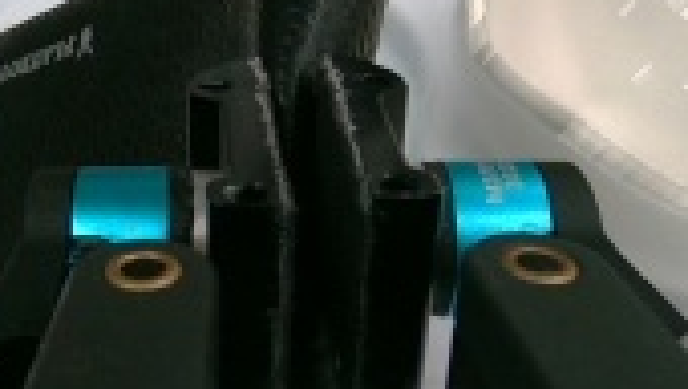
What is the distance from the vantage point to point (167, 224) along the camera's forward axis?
0.284 feet

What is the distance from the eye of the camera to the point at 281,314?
9.0cm

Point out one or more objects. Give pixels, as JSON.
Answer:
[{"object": "black wallet", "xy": [159, 50]}]

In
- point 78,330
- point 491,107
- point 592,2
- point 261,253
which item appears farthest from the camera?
point 592,2

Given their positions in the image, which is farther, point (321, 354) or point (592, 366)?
point (321, 354)

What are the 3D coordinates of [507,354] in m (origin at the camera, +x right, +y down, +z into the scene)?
(0.012, 0.012, 0.070)

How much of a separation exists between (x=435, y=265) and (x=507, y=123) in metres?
0.123

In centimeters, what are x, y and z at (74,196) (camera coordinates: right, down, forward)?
(-2.8, 0.0, 8.7)

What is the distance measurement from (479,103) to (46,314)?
0.503ft

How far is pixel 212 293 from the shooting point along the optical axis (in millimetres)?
71

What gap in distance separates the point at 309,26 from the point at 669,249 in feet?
0.366

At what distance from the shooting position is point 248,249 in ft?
0.277

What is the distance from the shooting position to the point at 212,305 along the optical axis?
6.9cm

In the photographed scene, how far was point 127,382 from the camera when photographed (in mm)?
60

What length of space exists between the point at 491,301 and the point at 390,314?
0.057 feet

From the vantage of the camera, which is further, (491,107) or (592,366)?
(491,107)

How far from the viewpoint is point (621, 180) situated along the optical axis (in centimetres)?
18.5

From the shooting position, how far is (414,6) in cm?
30.4
